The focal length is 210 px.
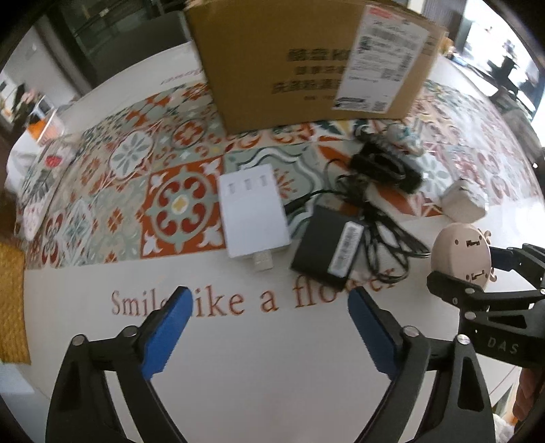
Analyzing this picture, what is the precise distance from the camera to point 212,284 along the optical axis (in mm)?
167

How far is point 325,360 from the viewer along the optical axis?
141 millimetres

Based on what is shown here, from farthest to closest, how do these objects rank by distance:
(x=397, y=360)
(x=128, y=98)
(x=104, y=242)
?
(x=128, y=98) > (x=104, y=242) > (x=397, y=360)

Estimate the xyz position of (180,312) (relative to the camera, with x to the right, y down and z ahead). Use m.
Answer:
(-0.044, 0.039, 0.090)

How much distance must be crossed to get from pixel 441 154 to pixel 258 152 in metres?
0.238

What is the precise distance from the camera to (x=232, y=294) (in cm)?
16.3

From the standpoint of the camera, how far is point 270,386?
137 millimetres

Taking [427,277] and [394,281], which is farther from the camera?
[394,281]

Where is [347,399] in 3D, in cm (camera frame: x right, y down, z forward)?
(6.5, 14.2, 12.6)

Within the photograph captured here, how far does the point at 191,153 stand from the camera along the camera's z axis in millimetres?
212

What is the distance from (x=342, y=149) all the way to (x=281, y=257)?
13.1 cm

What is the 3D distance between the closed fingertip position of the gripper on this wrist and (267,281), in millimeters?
35

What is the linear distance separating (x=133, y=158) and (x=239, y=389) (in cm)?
29.0

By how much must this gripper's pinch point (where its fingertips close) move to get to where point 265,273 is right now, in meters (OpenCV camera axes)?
(-0.004, -0.001, 0.036)

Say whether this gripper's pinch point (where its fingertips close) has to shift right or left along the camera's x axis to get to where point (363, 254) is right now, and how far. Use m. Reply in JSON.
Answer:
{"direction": "right", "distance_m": 0.079}

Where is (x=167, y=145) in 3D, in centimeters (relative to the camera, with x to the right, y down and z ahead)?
(-12.8, -10.7, 22.2)

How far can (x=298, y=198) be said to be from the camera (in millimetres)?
184

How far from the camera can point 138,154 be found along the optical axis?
8.84 inches

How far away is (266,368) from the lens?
0.142 metres

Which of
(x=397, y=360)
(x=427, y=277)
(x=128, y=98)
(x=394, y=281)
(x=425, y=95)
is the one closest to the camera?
(x=397, y=360)

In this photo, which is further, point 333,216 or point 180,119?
point 180,119

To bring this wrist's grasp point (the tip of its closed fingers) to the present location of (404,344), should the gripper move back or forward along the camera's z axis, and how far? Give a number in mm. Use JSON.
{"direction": "back", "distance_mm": 71}

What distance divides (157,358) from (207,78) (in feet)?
0.637

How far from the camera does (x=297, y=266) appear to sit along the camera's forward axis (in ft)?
0.464

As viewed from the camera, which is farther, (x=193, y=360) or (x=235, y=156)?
(x=235, y=156)

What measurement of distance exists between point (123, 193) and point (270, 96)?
19.9cm
